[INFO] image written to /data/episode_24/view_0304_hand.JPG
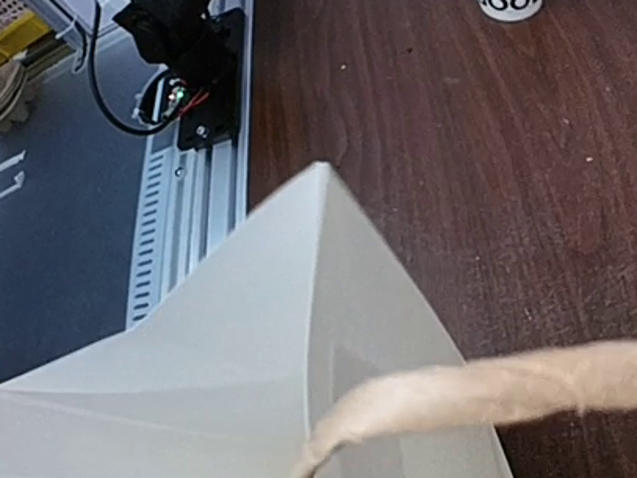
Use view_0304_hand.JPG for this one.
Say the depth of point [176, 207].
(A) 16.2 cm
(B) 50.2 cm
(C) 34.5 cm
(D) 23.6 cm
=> B
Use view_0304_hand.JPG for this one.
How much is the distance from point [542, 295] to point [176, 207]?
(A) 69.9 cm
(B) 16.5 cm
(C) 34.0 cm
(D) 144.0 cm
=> C
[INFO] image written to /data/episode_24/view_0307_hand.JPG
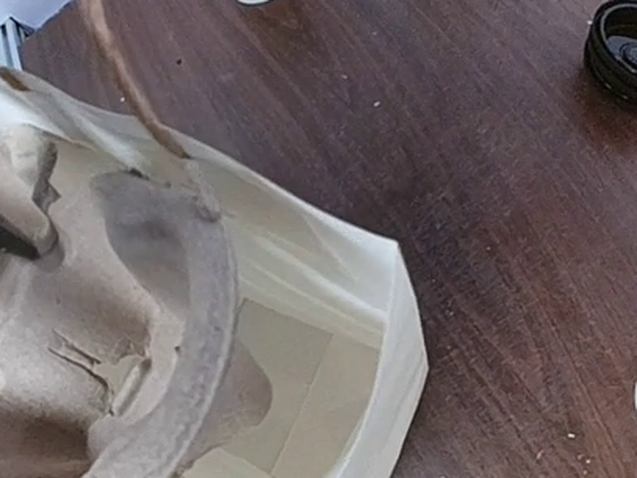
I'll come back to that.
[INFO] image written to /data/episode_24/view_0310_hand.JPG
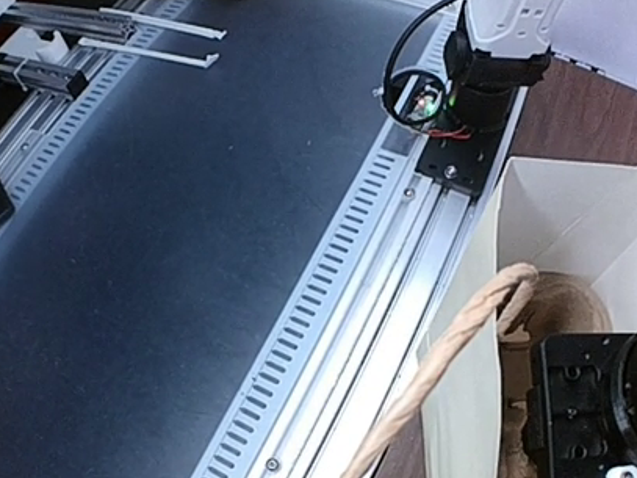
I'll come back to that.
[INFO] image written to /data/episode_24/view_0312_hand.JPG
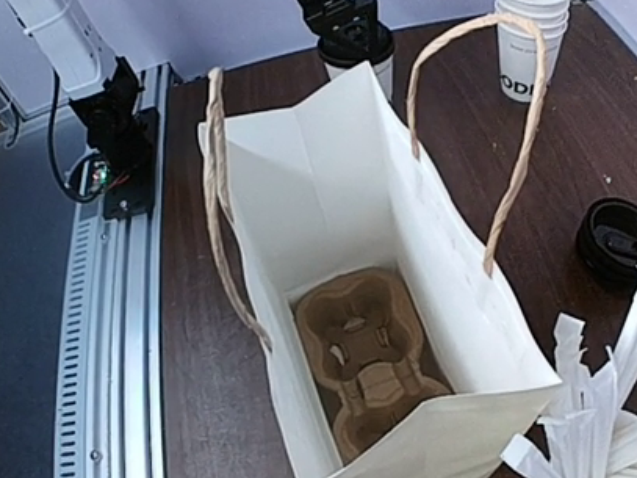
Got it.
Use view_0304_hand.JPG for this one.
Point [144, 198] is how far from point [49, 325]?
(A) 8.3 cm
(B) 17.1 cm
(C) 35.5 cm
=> B
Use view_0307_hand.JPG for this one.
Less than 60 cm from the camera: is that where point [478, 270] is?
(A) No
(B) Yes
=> B
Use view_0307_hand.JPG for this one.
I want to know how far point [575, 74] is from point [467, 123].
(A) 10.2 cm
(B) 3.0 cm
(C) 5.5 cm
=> A
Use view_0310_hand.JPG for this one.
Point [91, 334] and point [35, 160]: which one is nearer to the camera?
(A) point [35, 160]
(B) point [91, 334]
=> B
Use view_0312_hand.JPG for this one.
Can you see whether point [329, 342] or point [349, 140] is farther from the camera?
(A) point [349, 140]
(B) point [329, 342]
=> B
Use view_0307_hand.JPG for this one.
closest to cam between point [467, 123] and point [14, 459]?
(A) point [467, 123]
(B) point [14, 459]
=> B
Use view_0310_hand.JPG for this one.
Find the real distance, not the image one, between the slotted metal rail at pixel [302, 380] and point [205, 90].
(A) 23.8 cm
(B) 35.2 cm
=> B
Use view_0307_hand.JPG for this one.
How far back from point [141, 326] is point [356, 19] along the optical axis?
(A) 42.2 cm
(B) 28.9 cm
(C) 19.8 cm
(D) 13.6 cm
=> B
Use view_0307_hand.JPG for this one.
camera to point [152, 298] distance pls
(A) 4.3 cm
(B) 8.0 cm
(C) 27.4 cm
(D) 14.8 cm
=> D
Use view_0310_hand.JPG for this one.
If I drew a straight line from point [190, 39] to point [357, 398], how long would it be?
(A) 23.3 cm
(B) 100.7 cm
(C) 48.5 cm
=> C
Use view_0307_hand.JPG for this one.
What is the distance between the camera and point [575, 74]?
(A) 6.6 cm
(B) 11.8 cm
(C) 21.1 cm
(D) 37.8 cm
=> D
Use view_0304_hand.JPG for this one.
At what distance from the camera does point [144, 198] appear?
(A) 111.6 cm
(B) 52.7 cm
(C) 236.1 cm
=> B
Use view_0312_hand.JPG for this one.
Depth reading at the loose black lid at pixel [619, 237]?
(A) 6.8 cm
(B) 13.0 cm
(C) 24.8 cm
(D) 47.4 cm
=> D
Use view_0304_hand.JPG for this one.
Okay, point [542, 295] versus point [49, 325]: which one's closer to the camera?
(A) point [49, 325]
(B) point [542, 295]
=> B
